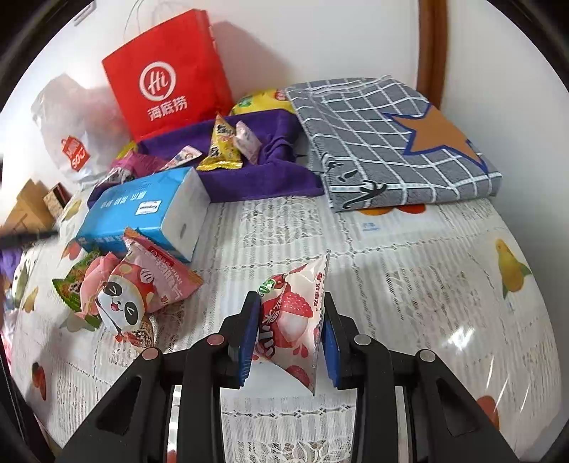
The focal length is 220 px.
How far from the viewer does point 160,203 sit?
0.533 feet

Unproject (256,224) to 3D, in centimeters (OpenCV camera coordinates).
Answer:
(-3.1, -1.7, 21.2)

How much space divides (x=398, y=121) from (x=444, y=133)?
0.264ft

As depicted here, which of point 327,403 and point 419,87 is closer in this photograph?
point 327,403

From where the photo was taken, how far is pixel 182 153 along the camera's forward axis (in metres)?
0.299

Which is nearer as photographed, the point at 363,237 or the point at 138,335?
the point at 138,335

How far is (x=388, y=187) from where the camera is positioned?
18.3cm

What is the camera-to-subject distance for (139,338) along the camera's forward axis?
0.117 meters

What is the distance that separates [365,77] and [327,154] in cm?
37.5

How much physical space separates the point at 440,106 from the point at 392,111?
225 millimetres

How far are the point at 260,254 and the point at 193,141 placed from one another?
1.024 feet

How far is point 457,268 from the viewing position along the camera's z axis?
0.499ft

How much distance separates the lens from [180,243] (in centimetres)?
17.6

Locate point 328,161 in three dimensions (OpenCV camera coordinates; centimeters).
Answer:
(3.7, -7.6, 19.6)

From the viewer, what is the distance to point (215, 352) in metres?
0.068

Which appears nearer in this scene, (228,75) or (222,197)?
(222,197)

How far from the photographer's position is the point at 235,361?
0.068m
